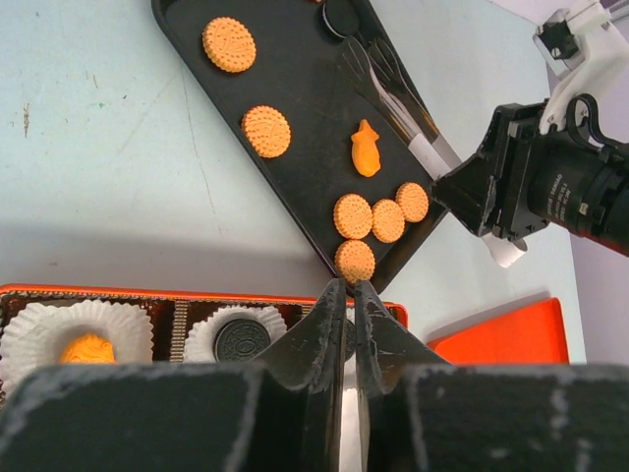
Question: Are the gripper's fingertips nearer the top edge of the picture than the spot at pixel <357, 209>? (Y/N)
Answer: N

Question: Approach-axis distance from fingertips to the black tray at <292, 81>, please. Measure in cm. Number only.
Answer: 31.2

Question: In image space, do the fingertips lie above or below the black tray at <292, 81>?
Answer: below

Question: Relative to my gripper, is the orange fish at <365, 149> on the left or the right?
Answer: right

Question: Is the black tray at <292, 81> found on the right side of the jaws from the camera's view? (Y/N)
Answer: N

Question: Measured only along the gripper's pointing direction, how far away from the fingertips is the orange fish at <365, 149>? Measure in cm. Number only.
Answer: 28.5

